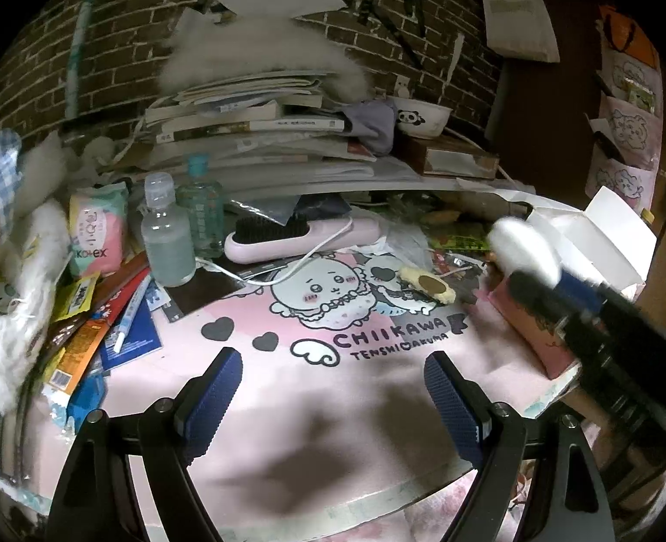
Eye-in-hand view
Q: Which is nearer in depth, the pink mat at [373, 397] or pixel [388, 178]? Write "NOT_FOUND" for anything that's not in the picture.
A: pink mat at [373, 397]
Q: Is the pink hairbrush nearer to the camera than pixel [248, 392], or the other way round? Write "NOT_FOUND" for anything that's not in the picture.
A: pixel [248, 392]
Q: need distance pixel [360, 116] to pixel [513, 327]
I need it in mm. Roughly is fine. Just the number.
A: 354
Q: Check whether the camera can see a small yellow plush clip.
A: yes
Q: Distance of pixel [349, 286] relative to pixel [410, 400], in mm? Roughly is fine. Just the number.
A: 135
